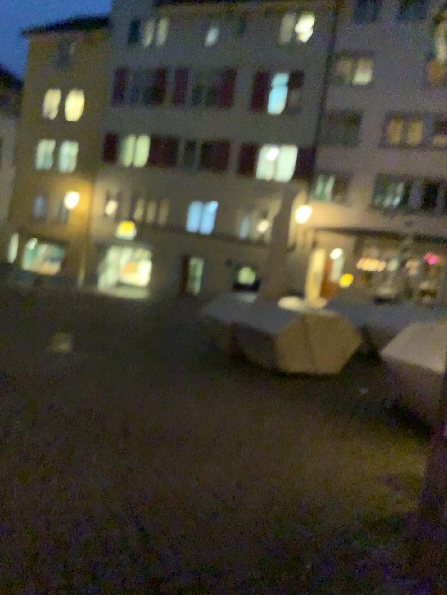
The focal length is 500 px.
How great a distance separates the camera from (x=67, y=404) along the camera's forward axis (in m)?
4.06

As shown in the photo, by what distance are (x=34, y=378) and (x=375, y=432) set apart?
9.96 feet

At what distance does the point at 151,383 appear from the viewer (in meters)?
4.83

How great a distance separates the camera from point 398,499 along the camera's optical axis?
291 cm

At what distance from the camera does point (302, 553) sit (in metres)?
2.31

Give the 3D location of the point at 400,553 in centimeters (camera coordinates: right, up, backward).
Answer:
(84, -124, -237)

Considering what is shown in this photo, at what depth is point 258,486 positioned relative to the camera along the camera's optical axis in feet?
9.63

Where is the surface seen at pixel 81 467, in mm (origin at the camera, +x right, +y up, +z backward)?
(-824, -1030, -2941)

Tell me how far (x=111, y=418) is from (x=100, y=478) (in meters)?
1.02

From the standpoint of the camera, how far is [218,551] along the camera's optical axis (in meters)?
2.24

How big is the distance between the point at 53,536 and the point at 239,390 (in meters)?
2.84

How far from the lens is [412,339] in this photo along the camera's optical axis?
186 inches

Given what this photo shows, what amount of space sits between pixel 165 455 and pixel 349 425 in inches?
67.2

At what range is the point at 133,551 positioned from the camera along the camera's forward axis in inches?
85.2

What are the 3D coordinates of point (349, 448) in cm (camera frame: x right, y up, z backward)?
(92, -114, -365)

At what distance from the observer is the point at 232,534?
239 centimetres
